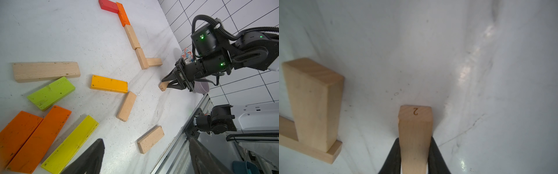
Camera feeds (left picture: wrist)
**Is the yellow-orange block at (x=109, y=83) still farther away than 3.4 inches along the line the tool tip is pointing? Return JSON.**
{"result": true}

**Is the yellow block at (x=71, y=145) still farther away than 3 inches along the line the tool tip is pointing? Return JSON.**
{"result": false}

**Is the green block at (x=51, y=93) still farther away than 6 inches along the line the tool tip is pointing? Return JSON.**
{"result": false}

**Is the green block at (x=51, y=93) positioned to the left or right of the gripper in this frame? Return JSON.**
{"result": "left"}

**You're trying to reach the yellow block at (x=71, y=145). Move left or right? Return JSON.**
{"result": "left"}

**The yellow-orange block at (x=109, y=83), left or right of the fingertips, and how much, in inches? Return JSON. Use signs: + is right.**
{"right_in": -3.4}

